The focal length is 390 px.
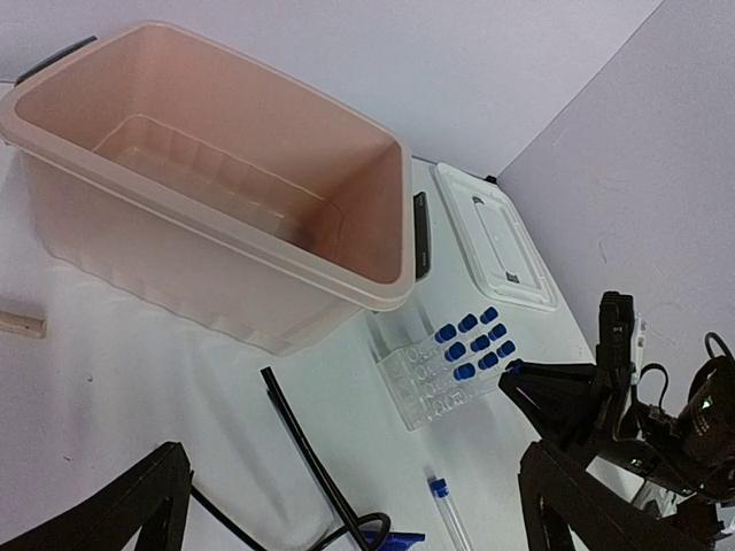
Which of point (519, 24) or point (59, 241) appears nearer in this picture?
point (59, 241)

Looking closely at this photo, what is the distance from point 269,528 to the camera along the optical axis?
9.28 inches

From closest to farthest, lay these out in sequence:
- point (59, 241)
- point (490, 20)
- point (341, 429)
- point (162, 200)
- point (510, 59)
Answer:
point (162, 200), point (59, 241), point (341, 429), point (490, 20), point (510, 59)

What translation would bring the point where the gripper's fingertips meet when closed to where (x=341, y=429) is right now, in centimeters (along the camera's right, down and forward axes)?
(-1.3, 8.5, 22.3)

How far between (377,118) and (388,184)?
35.6cm

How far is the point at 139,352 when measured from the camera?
10.39 inches

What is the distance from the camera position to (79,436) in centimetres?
20.4

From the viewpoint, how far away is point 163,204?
181mm

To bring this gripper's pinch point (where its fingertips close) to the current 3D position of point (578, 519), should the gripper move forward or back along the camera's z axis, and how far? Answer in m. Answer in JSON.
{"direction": "back", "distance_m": 0.031}

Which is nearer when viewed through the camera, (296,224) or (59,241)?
(59,241)

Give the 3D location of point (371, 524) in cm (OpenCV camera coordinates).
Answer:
(1.2, 20.9, 27.4)

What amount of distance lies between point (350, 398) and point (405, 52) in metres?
0.495

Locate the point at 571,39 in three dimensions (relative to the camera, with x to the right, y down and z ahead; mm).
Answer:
(404, -431, 572)

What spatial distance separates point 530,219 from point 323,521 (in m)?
0.757

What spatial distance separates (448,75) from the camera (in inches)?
23.37

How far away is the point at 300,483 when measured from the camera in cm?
27.0

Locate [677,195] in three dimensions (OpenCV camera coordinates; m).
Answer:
(0.588, -0.134, 0.542)

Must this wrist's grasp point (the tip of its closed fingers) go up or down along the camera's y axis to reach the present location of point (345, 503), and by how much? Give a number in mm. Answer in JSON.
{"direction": "down", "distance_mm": 126}

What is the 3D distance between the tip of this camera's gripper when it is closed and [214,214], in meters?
0.148

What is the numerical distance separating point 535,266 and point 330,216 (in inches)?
18.07

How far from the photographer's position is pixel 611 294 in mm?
241

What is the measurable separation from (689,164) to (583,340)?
1.293ft

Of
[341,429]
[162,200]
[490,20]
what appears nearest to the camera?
[162,200]

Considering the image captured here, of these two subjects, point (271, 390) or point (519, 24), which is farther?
point (519, 24)

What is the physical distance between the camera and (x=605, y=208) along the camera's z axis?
26.22 inches

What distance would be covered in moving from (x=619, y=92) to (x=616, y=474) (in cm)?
72.1

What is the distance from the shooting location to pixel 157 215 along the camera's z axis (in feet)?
0.607
